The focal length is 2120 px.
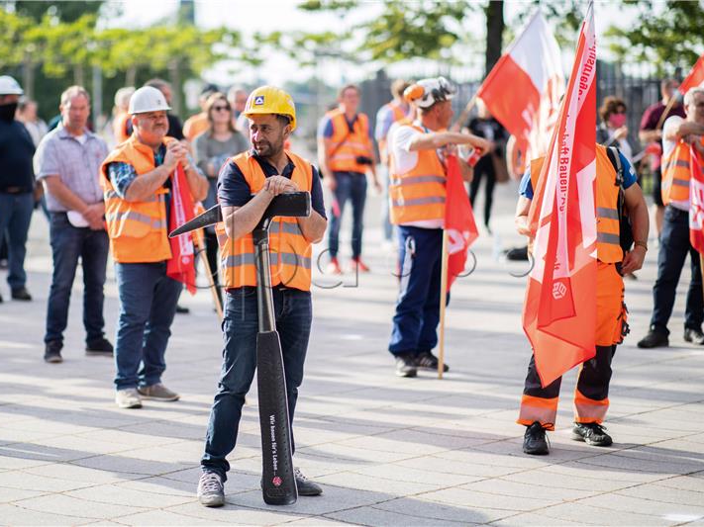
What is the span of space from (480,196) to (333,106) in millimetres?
5140

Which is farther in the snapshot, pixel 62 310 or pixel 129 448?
pixel 62 310

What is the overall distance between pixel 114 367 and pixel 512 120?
12.5 feet

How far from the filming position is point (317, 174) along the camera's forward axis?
34.3 feet

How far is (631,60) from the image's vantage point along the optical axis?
42694 millimetres

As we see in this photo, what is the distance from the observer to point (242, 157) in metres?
10.2

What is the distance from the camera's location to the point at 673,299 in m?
17.7

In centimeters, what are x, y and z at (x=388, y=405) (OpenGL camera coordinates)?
(24, -95, -1404)

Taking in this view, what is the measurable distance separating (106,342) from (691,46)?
17.3m

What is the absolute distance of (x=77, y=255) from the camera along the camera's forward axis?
56.4 feet

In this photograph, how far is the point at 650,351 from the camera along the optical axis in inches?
679

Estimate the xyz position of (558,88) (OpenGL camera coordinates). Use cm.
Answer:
(166, 141, -1703)

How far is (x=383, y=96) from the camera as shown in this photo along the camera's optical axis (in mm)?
47809

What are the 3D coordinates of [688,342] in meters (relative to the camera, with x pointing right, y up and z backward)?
(2.84, -0.67, -17.87)

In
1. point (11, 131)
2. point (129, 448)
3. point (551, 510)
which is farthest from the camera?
point (11, 131)

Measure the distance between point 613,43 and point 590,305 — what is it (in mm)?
35470

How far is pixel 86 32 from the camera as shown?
7854 cm

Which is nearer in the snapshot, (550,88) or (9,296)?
(550,88)

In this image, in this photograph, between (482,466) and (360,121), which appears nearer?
(482,466)

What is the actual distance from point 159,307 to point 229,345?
15.2ft

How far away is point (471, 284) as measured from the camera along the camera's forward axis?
79.2ft

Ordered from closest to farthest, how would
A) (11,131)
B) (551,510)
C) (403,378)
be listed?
1. (551,510)
2. (403,378)
3. (11,131)

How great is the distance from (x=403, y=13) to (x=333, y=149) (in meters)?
8.27
